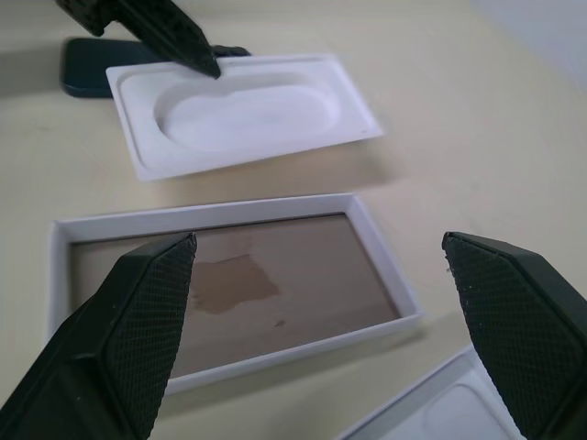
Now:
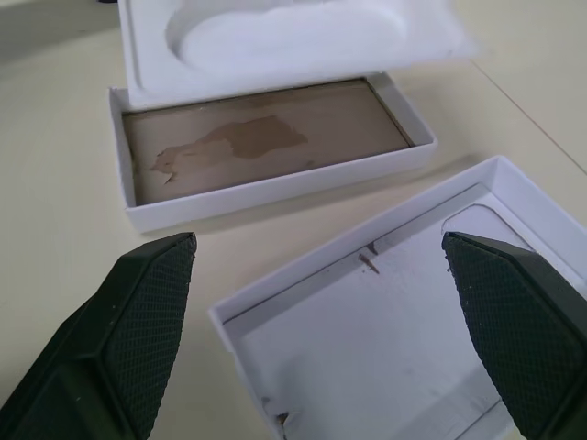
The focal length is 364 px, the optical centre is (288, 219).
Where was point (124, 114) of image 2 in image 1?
[73, 244]
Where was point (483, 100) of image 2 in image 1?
hidden
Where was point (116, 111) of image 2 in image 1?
[62, 243]
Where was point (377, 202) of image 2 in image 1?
[355, 379]
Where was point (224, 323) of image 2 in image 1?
out of view
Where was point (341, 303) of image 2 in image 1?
out of view
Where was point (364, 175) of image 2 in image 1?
[342, 344]
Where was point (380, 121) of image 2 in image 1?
[360, 268]
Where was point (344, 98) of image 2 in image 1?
[323, 236]
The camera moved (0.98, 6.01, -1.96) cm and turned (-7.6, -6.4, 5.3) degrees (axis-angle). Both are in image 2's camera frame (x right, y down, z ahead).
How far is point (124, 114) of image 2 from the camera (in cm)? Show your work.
Match in image 1: (73, 244)
Lens distortion: small
Without the rotation = (73, 244) rotated by (7.6, 6.4, -5.3) degrees = (126, 212)
Shift in y = 212 - 114 = 98 px
Pixels from centre = 212 - 219 = -7 px
Depth = (focal length * move down - pixels from centre * move ahead) / shift = (364 * 6.01 - (-7) * (-1.96)) / 98 = (2187.64 - 13.72) / 98 = 2173.92 / 98 = 22.2 cm
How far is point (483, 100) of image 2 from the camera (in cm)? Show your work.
Match in image 1: hidden, so can't triangulate
Depth by eye: about 26.0 cm
